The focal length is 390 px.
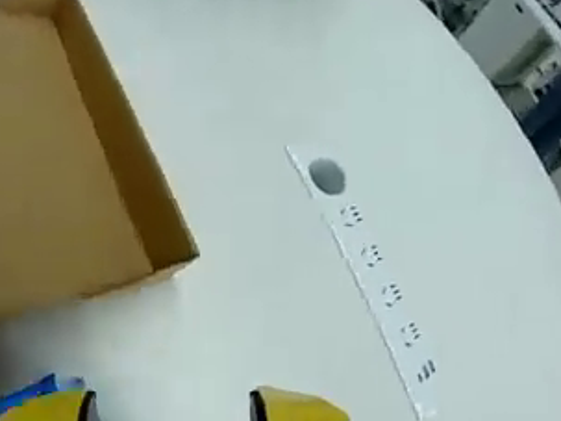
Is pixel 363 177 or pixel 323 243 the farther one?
pixel 363 177

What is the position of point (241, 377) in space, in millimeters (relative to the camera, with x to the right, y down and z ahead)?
(-23, 120, 263)

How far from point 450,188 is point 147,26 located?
1.353ft

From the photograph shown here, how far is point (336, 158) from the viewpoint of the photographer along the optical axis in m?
0.400

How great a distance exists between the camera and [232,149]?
0.350 metres

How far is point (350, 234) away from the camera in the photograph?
0.364 metres

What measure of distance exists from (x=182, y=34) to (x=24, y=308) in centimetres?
34.4

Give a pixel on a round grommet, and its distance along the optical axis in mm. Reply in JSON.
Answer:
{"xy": [324, 177], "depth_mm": 382}

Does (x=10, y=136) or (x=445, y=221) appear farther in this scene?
(x=445, y=221)

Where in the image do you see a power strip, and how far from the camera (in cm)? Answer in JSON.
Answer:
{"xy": [384, 284], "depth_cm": 35.6}

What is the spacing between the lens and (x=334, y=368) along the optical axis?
0.976ft

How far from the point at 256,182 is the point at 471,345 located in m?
0.293

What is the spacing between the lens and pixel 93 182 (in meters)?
0.260

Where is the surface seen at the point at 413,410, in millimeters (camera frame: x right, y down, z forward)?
(134, 177, 313)

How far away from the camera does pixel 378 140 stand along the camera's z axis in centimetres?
44.6

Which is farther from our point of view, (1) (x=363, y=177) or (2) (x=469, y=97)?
(2) (x=469, y=97)

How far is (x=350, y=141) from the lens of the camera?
423mm

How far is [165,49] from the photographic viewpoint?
377 mm

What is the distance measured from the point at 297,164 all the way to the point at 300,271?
0.352 feet
